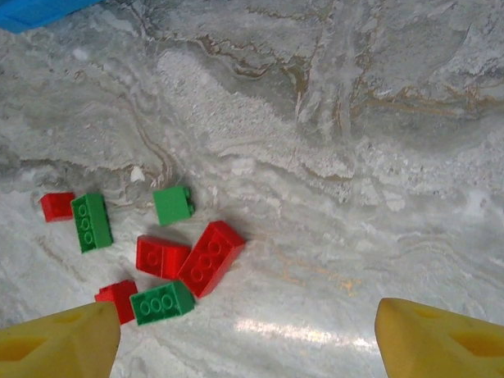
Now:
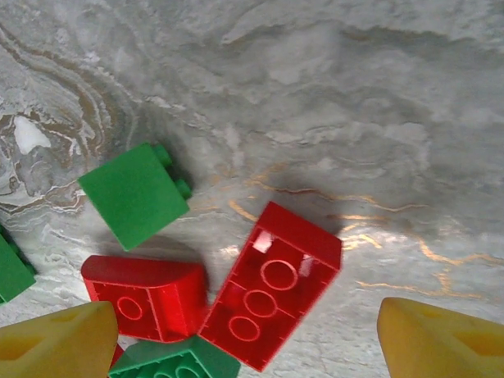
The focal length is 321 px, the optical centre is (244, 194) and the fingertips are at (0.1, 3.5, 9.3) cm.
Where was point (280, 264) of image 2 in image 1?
[215, 243]
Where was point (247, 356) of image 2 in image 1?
[195, 289]
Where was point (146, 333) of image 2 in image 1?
[155, 273]
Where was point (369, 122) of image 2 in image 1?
[262, 195]
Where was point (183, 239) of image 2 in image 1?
[185, 234]
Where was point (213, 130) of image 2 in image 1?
[208, 187]
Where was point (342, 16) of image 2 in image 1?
[257, 156]
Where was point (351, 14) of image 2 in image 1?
[260, 156]
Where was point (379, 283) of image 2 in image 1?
[261, 269]
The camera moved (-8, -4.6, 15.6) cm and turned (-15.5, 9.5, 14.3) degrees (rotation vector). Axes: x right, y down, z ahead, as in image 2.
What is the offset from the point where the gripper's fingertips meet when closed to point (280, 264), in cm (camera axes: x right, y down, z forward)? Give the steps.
Match in image 1: (215, 243)
Lens distortion: small
Corrected for the turn = (215, 243) rotated by (15.5, -9.5, -14.3) degrees = (163, 169)
Shift in x = 163 − 280 = -117 px
Pixels from centre = 163 − 244 = -81 px
Depth = (focal length × move right − pixels from centre × move ahead) / shift = (321 × (-8) − (-81) × 15.6) / (-117) = (-2568 − (-1263.6)) / (-117) = -1304.4 / (-117) = 11.1 cm
Right of the camera = (x − centre x) × depth / focal length = (280 − 244) × 11.1 / 321 = 1.2 cm
Down from the camera = (y − centre y) × depth / focal length = (264 − 194) × 11.1 / 321 = 2.4 cm
Offset = (right, down, depth) − fingertips = (1.2, 2.4, 11.1) − (0.1, 3.5, 9.3) = (1.1, -1.1, 1.8) cm
Would closing now pinch that exact spot? no
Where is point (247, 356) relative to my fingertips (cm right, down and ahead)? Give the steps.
Match in image 1: (195, 289)
Lens distortion: small
Corrected for the turn = (195, 289) rotated by (15.5, -9.5, -14.3) degrees = (157, 217)
Shift in y = 217 − 356 = -139 px
Pixels from centre = 217 − 194 = 23 px
Depth = (focal length × move down − pixels from centre × move ahead) / shift = (321 × (-4.6) − 23 × 15.6) / (-139) = (-1476.6 − 358.8) / (-139) = -1835.4 / (-139) = 13.2 cm
Right of the camera = (x − centre x) × depth / focal length = (247 − 244) × 13.2 / 321 = 0.1 cm
Down from the camera = (y − centre y) × depth / focal length = (356 − 194) × 13.2 / 321 = 6.7 cm
Offset = (right, down, depth) − fingertips = (0.1, 6.7, 13.2) − (0.1, 3.5, 9.3) = (0.0, 3.2, 3.9) cm
Would closing now pinch that exact spot? no
